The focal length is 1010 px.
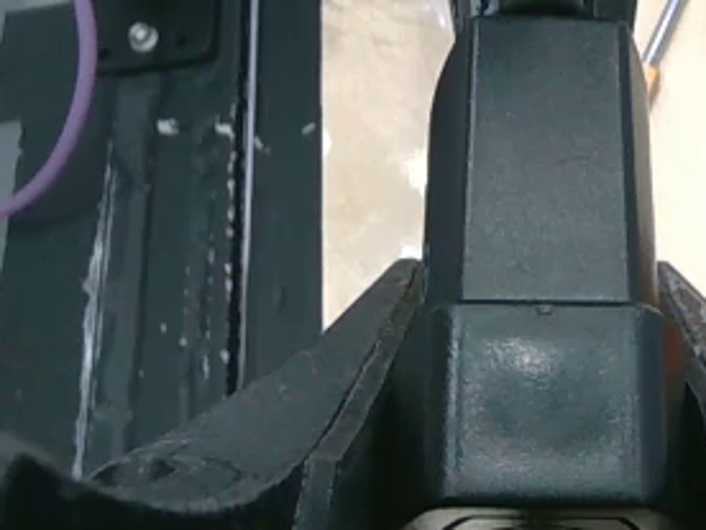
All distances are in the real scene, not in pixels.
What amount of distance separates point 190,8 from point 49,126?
8.8 centimetres

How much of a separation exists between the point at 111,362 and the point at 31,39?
0.183 metres

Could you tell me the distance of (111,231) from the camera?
0.492 metres

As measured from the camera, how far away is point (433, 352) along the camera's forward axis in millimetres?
82

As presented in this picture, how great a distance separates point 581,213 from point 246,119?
0.424m

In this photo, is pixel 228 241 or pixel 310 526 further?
pixel 228 241

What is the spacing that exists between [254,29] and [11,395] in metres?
0.202

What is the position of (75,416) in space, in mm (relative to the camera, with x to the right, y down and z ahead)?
(-115, 62, 463)

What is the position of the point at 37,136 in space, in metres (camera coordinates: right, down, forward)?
(-0.151, -0.063, 0.520)

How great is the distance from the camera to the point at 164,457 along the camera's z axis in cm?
8.3

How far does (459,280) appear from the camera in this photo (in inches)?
3.30

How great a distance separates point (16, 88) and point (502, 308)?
49.5cm

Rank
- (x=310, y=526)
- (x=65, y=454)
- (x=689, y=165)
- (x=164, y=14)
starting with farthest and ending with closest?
(x=164, y=14) > (x=65, y=454) > (x=689, y=165) > (x=310, y=526)

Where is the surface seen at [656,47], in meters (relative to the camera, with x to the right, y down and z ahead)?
(0.137, -0.098, 0.438)

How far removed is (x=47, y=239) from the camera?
49.9 cm

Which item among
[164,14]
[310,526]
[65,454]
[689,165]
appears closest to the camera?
[310,526]

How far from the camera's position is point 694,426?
0.094 m

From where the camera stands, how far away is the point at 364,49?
49.1 cm

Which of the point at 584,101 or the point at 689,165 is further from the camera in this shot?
the point at 689,165

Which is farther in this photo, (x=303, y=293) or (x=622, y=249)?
(x=303, y=293)

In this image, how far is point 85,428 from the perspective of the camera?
46.1 cm

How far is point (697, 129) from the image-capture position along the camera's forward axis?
425 mm

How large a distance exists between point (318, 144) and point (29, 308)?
14.7 cm
